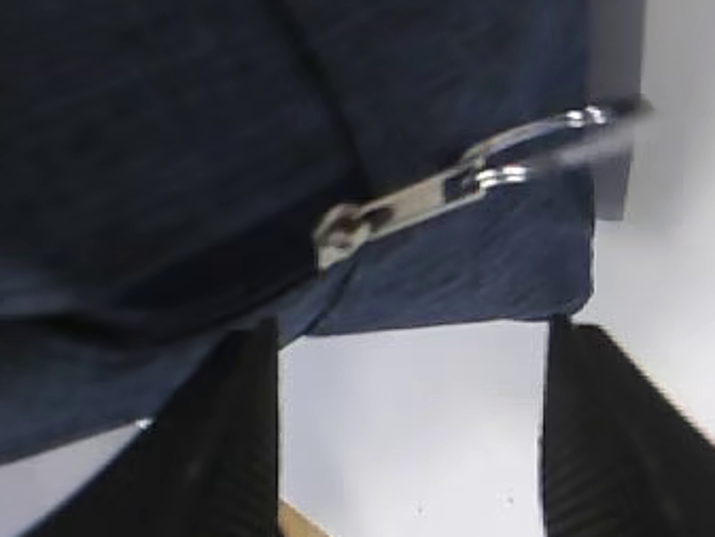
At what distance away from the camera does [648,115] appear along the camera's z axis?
211 mm

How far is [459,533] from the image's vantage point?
1.123ft

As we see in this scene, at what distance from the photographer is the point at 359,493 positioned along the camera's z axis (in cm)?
38.7

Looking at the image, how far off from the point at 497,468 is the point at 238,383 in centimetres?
21.9

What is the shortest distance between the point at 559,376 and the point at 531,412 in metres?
0.184

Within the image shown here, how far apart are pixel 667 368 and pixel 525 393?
54mm

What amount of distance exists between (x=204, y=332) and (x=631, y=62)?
0.109m

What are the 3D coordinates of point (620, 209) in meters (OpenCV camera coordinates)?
(0.058, -0.013, 0.228)

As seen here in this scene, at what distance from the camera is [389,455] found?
14.08 inches

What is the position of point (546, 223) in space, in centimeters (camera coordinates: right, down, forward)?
(3.7, -0.9, 20.2)

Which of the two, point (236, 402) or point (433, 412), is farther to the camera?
point (433, 412)

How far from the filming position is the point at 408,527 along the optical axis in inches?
14.47

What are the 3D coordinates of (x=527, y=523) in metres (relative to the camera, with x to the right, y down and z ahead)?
(0.050, 0.074, 0.309)

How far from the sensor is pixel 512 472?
30.4 cm

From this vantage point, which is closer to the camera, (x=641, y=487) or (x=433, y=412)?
(x=641, y=487)

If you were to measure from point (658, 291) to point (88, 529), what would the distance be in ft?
0.568

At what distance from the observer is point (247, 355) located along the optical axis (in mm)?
108

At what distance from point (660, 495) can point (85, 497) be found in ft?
0.148

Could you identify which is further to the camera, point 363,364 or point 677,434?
point 363,364

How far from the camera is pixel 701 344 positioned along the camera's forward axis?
0.227 meters

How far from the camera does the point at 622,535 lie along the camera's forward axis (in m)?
0.087
